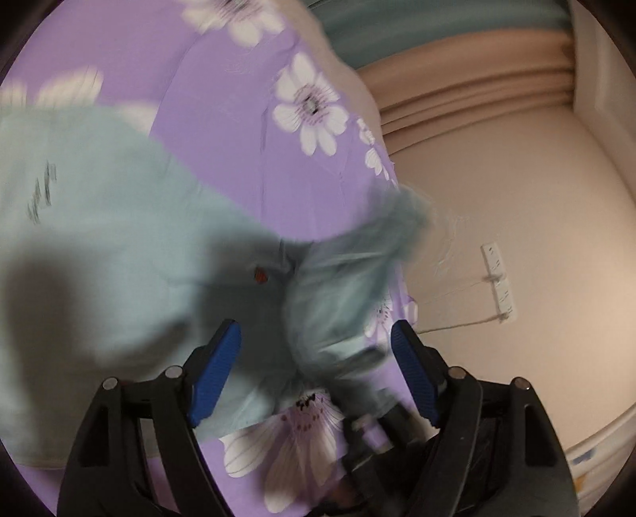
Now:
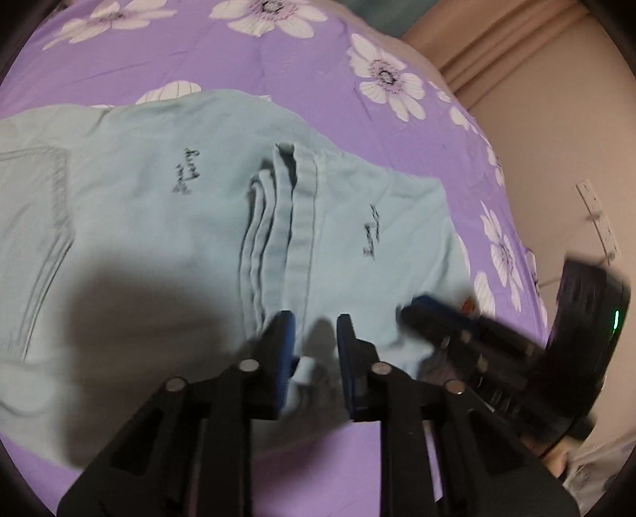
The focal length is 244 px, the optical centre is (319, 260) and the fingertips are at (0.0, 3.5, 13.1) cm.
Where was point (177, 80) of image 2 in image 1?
[89, 66]
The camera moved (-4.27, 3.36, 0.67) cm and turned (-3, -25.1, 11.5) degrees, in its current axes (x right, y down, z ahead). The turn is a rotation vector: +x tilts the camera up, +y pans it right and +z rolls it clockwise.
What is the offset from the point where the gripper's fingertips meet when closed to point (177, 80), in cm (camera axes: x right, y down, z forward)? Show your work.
In image 1: (89, 66)
Lens distortion: too large to triangulate
Estimated depth ≈ 14.6 cm
Right of the camera ≈ -12.7 cm
Down from the camera ≈ -16.1 cm
From the fingertips = (right, down, depth) - fingertips = (-12.7, -16.1, 14.6) - (0.0, 3.5, 13.1) = (-12.7, -19.6, 1.5) cm
Would closing now pinch that exact spot? no
